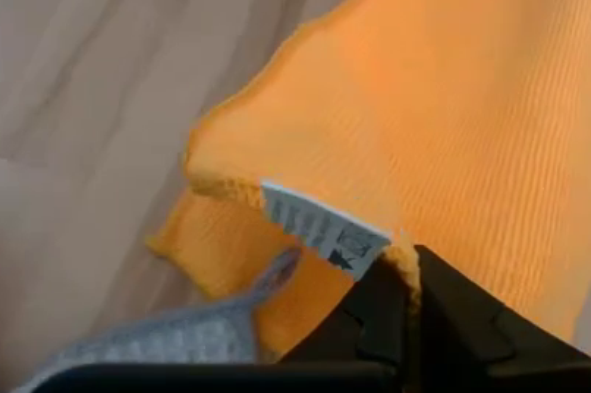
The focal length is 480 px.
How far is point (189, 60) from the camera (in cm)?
19.0
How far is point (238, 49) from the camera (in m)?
0.198
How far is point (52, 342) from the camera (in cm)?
14.1
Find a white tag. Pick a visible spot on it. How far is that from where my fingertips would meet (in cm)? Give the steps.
Where the fingertips would meet: pixel (401, 265), depth: about 10.9 cm
White tag: pixel (348, 242), depth: about 9.8 cm
Ahead = object depth - fingertip depth = 9.8 - 10.9 = -1.1 cm
Right of the fingertips: about -1.2 cm
Down from the fingertips: about -0.6 cm
Total distance = sqrt(ahead^2 + right^2 + down^2) = sqrt((-1.1)^2 + (-1.2)^2 + (-0.6)^2) = 1.7 cm
